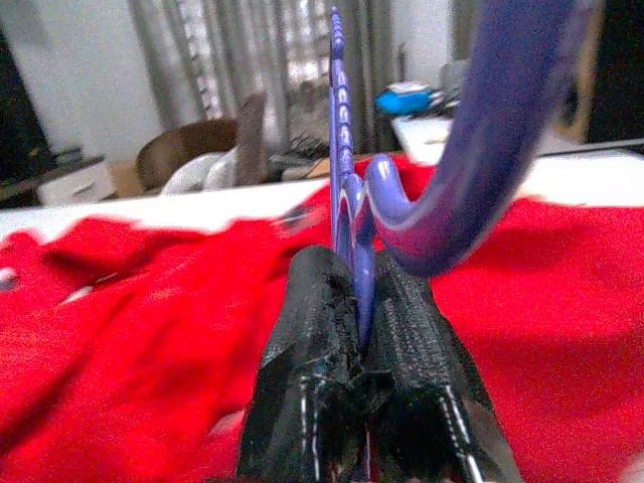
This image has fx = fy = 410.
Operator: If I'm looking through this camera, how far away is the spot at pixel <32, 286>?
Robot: Approximately 345 mm.
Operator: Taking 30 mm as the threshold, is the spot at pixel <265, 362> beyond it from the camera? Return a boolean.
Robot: True
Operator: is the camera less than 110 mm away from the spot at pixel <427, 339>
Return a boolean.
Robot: True
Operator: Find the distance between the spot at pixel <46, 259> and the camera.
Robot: That's 355 mm.
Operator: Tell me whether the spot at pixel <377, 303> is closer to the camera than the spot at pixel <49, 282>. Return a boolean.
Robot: True
